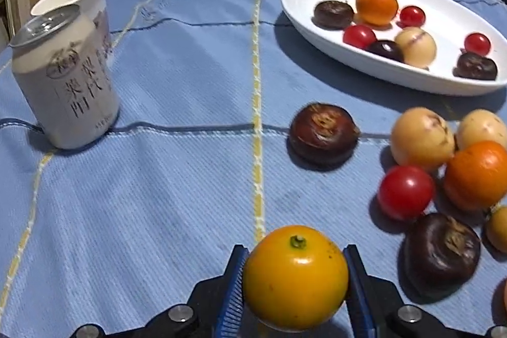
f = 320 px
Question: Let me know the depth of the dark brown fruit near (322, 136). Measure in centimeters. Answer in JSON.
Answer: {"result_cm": 17.7}

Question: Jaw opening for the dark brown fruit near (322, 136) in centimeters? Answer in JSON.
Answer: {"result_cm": 4.0}

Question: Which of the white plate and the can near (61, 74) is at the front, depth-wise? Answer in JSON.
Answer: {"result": "can"}

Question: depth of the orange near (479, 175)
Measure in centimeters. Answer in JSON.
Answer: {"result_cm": 14.9}

